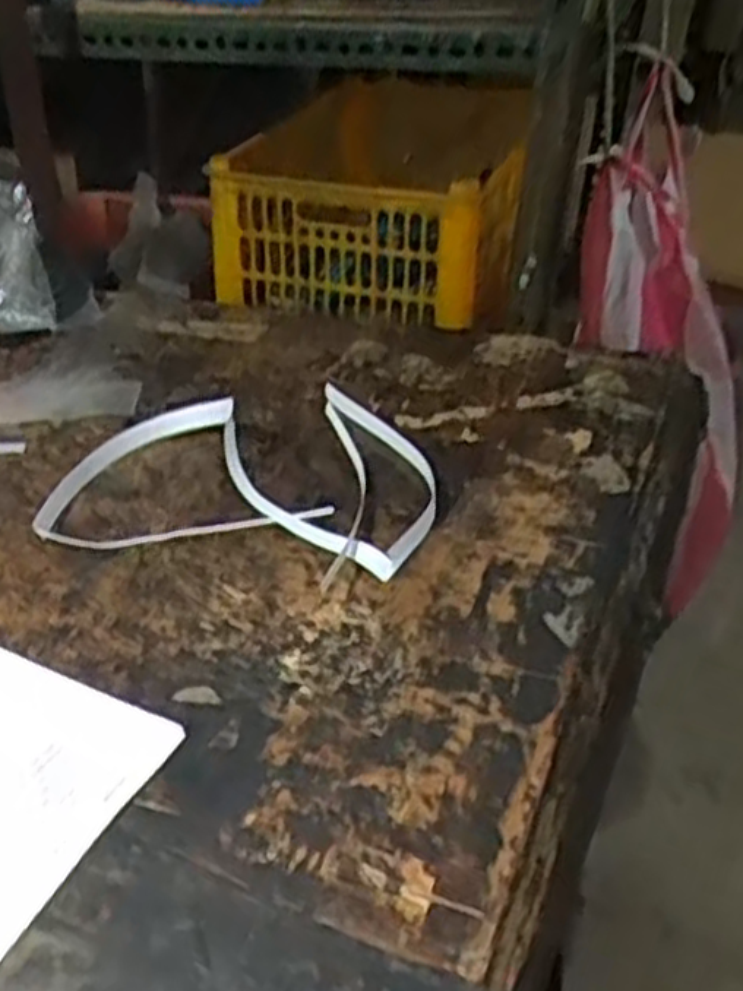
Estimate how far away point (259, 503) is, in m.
0.759
